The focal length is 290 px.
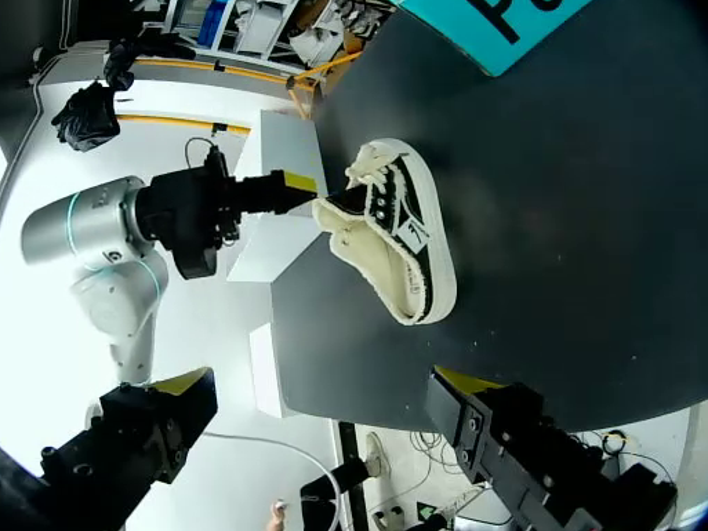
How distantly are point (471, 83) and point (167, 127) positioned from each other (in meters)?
2.12

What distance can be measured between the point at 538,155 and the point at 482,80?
124mm

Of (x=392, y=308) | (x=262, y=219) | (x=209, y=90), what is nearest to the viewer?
(x=392, y=308)

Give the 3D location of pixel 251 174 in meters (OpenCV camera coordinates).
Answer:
(-0.275, -0.252, 0.735)

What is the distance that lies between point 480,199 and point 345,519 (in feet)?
6.66

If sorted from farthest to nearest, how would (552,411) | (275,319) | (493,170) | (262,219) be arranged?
(275,319)
(262,219)
(493,170)
(552,411)

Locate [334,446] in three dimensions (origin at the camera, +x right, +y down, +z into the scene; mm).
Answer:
(-100, 1189, 1646)

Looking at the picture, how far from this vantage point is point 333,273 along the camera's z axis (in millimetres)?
551

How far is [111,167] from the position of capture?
4.344ft

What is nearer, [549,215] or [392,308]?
[549,215]

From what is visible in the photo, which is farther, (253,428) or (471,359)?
(253,428)

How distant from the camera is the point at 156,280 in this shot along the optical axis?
0.34 m

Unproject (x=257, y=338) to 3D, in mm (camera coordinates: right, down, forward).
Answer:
(-503, 385, 1433)

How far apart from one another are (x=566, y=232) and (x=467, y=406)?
221 millimetres

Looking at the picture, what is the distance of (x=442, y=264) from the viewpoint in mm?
316

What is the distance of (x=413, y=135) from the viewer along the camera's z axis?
0.38m

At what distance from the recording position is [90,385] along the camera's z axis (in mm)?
968

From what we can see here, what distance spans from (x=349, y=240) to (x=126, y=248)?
25.8 centimetres

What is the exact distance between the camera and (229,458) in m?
1.29

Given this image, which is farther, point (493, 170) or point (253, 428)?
point (253, 428)

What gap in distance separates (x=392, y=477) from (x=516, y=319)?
65.40 inches

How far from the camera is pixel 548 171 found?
0.23 meters

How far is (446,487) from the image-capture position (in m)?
1.07
